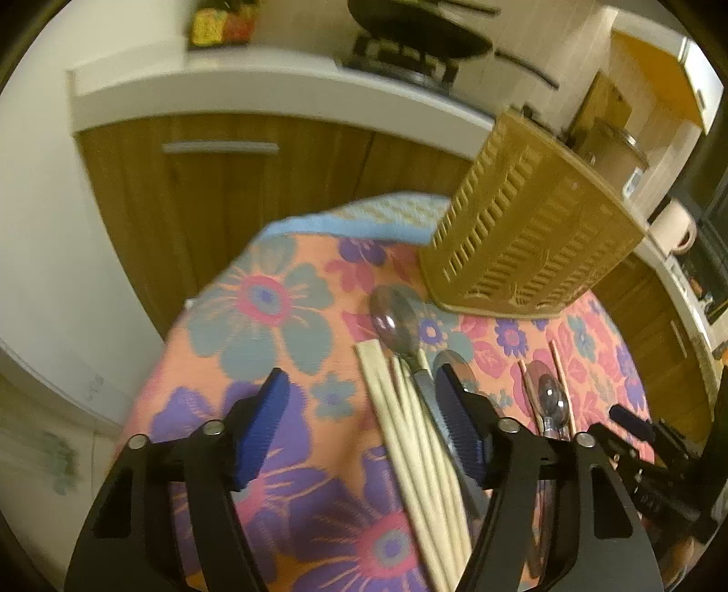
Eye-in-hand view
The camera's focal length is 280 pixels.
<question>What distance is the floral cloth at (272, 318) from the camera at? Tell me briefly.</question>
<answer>Roughly 6.5 inches.</answer>
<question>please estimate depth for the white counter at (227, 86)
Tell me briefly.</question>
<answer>Roughly 7.5 inches from the viewpoint.</answer>
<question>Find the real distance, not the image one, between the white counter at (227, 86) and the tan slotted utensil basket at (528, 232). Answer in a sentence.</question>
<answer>That's roughly 11.6 inches.</answer>
